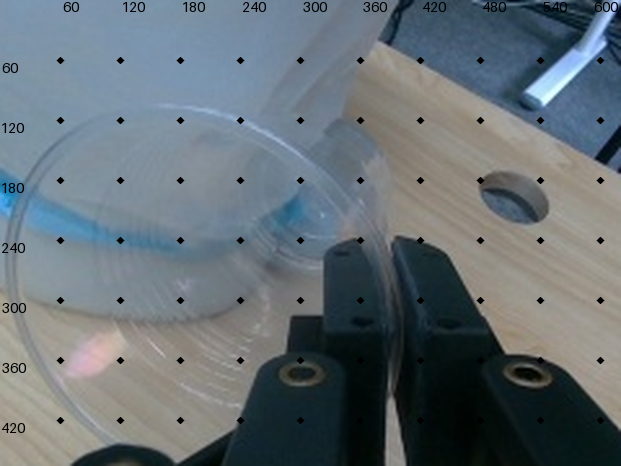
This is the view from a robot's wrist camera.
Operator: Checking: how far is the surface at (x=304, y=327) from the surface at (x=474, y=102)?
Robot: 40.3 cm.
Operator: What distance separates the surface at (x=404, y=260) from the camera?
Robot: 10.3 cm.
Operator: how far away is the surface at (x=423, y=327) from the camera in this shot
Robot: 7.7 cm.
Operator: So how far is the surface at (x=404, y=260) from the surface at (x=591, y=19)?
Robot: 205.3 cm.
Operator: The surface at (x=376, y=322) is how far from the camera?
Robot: 8.1 cm.
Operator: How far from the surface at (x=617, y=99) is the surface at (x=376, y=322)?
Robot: 178.1 cm.
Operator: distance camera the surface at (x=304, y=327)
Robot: 9.2 cm.
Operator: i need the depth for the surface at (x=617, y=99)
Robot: 158.9 cm.
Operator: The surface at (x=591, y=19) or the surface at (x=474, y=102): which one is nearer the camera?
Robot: The surface at (x=474, y=102).
